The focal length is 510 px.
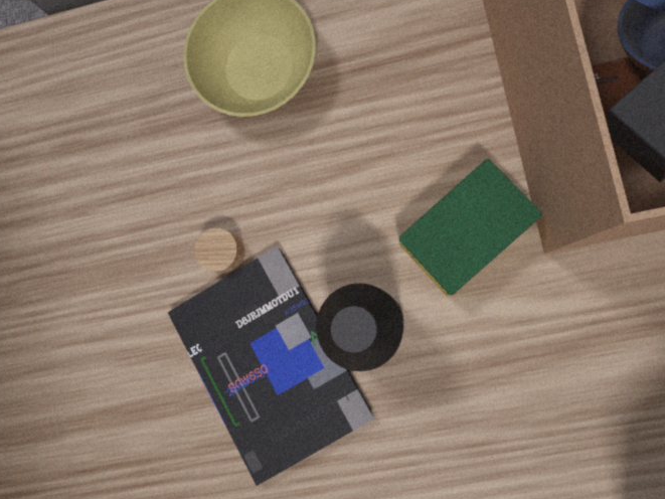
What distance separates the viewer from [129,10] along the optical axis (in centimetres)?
53.7

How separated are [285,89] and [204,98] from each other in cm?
7.7

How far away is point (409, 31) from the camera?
491mm

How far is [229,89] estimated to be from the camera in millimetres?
505

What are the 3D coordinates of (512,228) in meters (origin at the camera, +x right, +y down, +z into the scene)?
(0.149, -0.017, 0.419)

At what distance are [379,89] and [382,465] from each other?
34.7 centimetres

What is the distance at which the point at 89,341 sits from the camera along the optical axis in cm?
50.3

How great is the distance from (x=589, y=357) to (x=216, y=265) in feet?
1.110

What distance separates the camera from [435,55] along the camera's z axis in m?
0.484

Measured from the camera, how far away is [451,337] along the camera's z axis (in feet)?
1.487

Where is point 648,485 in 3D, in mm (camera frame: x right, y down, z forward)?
(263, 197, 417)

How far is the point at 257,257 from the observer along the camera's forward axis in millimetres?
488

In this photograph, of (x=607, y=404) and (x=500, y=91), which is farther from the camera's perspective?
(x=500, y=91)

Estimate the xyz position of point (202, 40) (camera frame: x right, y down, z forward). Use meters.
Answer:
(-0.124, -0.200, 0.494)

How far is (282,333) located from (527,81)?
296mm

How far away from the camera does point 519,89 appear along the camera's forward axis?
424mm

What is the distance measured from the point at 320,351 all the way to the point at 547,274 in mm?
214

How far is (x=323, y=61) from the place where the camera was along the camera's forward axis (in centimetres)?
50.0

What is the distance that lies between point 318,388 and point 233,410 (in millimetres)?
80
